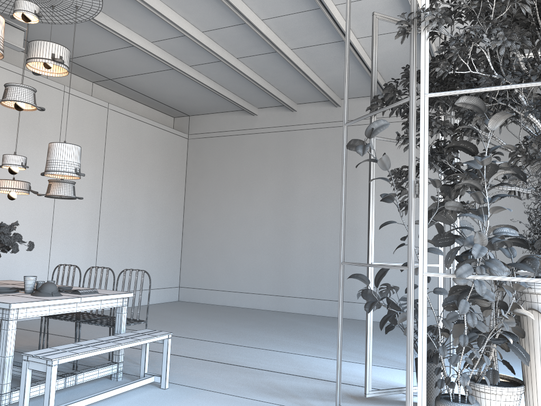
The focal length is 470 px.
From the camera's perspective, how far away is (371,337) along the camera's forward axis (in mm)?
3945

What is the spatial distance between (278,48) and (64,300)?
4.69 meters

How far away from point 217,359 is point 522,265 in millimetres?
3409

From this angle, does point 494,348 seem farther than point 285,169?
No

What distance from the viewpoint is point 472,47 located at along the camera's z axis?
114 inches

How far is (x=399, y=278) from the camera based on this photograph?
859 cm

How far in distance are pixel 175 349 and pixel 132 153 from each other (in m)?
4.93

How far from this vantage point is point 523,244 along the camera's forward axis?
3.37 metres

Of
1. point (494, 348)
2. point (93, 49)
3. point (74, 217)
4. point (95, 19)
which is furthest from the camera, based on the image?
point (74, 217)

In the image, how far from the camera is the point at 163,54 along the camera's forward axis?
7.43m

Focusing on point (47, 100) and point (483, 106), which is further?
point (47, 100)

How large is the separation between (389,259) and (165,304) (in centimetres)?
476

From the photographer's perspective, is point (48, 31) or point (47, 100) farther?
point (47, 100)

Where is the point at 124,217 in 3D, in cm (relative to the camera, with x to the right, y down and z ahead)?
(-286, 27, 918)

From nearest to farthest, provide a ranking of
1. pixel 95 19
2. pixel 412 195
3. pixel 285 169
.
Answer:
pixel 412 195 < pixel 95 19 < pixel 285 169

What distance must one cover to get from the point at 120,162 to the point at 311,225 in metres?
3.96

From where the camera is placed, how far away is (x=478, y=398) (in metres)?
3.33

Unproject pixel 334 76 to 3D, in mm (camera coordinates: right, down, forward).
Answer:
(1121, -2228, 8248)

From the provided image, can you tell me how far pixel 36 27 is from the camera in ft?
22.4

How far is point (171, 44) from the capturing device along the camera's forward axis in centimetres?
721

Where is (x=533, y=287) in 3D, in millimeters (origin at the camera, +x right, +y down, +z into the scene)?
(1802, 577, 3206)

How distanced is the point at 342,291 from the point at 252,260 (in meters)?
6.46

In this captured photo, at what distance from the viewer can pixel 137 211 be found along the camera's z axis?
9496 millimetres
